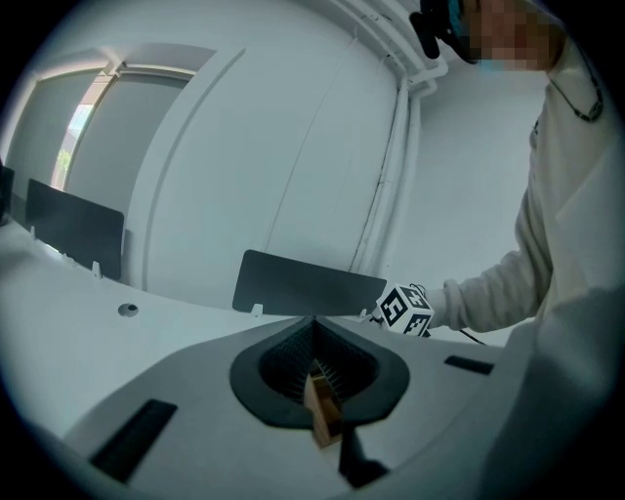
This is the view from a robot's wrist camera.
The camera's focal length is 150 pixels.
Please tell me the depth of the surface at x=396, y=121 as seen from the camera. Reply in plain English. The surface at x=396, y=121 is at a depth of 30.9 inches.
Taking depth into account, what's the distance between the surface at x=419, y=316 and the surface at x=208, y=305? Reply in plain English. The surface at x=419, y=316 and the surface at x=208, y=305 are 28.3 inches apart.
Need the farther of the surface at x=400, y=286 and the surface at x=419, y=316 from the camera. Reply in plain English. Between the surface at x=400, y=286 and the surface at x=419, y=316, the object deeper in the scene is the surface at x=400, y=286.
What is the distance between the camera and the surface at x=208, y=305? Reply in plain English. The distance from the camera to the surface at x=208, y=305 is 21.0 inches.
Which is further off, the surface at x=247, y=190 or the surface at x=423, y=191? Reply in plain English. Of the surface at x=247, y=190 and the surface at x=423, y=191, the one farther from the camera is the surface at x=423, y=191.
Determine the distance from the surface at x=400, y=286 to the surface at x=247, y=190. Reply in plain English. The surface at x=247, y=190 lies at a distance from the surface at x=400, y=286 of about 22.9 inches.
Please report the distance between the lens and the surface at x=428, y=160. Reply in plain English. From where the picture was taken, the surface at x=428, y=160 is about 36.3 inches away.
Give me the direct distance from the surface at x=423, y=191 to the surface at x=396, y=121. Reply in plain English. The direct distance between the surface at x=423, y=191 and the surface at x=396, y=121 works out to 22.1 inches.
